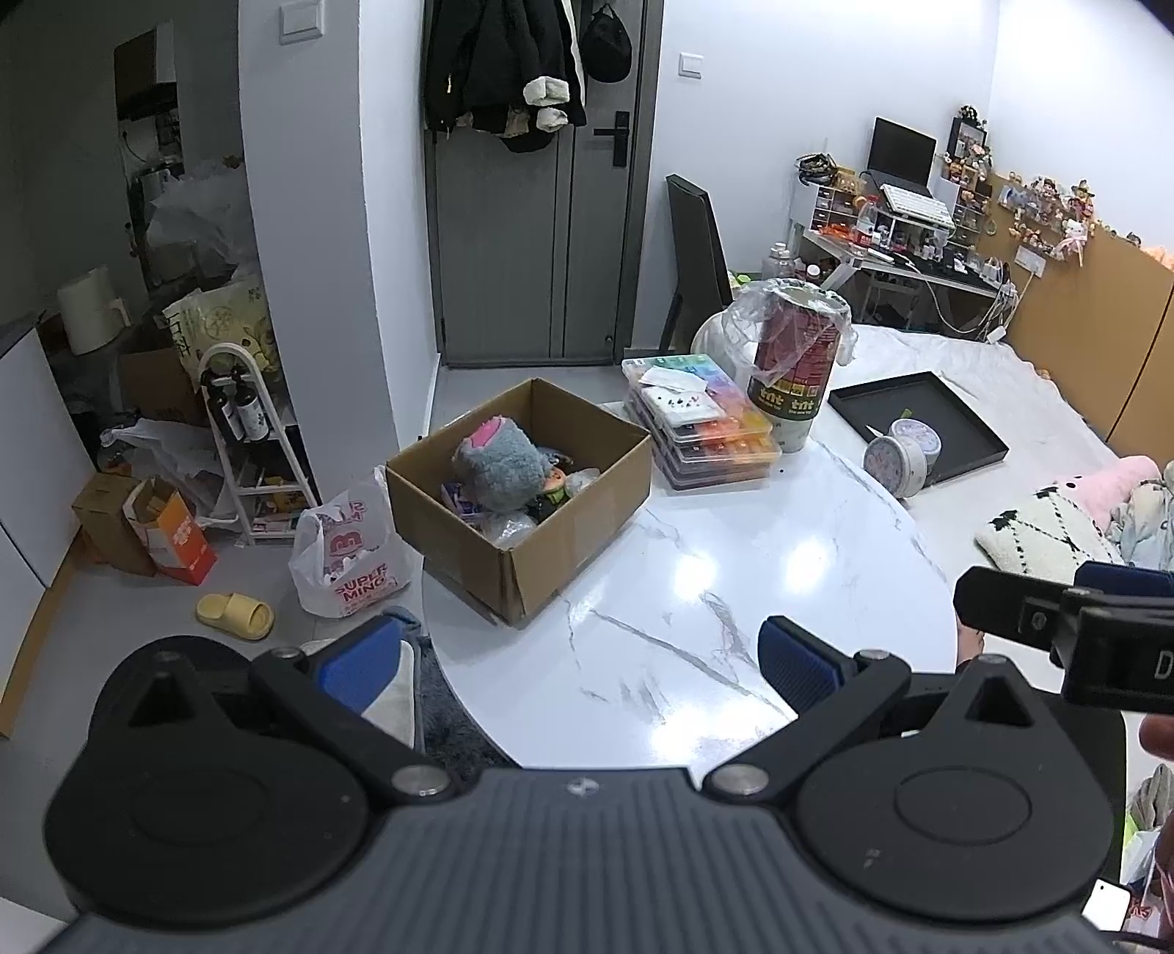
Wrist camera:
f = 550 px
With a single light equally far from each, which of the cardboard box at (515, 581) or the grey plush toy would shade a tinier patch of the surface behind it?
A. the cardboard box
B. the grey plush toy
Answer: B. the grey plush toy
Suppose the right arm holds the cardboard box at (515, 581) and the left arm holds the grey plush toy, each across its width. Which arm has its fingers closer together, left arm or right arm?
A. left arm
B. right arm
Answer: A. left arm
